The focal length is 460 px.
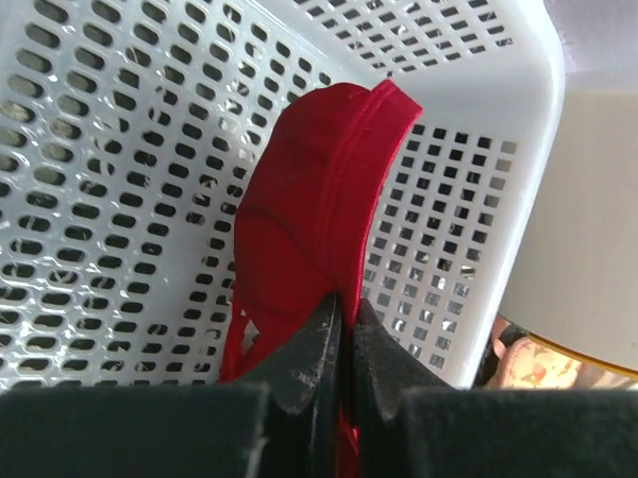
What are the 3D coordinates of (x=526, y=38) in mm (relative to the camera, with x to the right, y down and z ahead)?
(99, -96, 213)

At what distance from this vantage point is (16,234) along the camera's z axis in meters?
0.179

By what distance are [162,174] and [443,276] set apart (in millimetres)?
155

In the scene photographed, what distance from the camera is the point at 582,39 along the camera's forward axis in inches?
17.23

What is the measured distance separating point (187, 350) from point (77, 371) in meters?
0.051

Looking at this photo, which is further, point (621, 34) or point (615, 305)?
point (621, 34)

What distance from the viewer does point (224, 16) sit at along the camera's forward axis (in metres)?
0.211

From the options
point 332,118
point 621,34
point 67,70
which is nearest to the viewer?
point 332,118

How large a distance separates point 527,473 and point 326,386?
0.050 meters

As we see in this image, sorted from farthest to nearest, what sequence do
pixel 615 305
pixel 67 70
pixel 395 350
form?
1. pixel 615 305
2. pixel 67 70
3. pixel 395 350

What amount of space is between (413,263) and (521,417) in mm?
237

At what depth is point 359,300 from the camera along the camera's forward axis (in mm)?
128

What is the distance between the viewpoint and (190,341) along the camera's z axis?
239 millimetres

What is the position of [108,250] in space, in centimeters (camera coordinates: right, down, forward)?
(-8.9, 0.5, 20.2)

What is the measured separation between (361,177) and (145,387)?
0.338 ft

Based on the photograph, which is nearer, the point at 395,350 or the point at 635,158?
the point at 395,350

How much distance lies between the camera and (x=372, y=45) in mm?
241

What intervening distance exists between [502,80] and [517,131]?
28 mm

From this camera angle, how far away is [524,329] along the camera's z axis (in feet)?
1.046

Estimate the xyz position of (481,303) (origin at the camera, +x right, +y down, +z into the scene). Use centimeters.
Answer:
(8.7, 3.5, 24.1)

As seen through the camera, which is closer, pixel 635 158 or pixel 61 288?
pixel 61 288

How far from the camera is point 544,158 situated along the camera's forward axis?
24.1cm

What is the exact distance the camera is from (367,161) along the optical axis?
13.0 centimetres
